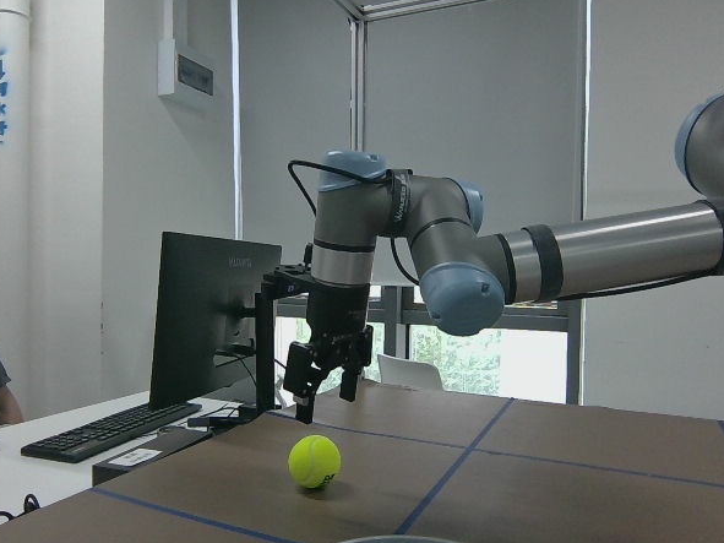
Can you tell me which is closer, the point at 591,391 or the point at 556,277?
the point at 556,277

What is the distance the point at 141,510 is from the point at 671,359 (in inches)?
84.02

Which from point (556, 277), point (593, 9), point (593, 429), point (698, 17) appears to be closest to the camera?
point (556, 277)

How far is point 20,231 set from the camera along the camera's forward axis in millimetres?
2253

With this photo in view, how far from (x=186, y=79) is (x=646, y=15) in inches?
76.12

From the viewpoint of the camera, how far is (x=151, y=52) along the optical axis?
2.45 meters

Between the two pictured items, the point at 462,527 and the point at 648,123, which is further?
the point at 648,123

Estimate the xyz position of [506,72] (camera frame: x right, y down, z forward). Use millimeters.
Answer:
(634, -871, 2522)

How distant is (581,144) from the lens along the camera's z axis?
2.42 m

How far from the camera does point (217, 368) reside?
1.17 m

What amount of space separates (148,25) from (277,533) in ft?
7.89

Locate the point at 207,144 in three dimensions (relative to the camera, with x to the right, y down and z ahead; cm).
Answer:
(-75.5, -62.3, 278.4)

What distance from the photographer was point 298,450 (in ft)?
2.39

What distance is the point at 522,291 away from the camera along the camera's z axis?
1.847 feet

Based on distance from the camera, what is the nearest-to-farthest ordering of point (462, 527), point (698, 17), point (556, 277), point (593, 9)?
point (556, 277) < point (462, 527) < point (698, 17) < point (593, 9)

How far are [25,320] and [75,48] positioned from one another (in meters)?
1.11

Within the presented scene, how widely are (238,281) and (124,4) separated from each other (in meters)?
1.69

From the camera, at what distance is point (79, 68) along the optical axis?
223.8 cm

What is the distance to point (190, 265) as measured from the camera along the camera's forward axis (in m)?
1.06

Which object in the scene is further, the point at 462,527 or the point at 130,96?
the point at 130,96

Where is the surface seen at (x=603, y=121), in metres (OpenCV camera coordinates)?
(0.966, -0.598, 2.300)

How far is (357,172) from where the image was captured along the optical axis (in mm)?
617

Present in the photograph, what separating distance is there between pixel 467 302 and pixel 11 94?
2338 mm
